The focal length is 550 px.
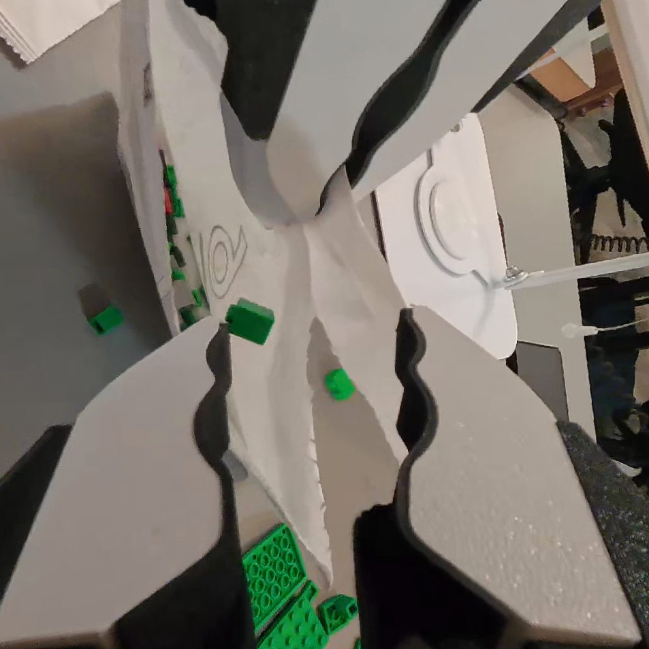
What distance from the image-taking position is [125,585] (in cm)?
6.5

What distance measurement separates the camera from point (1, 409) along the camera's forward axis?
20.0 centimetres

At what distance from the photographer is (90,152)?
0.246 m

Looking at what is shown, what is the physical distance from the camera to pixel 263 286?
148mm

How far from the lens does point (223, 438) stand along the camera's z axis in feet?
0.345

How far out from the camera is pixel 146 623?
0.062 metres

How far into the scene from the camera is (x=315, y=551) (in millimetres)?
149

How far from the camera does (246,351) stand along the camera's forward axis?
146 mm

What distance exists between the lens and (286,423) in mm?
146
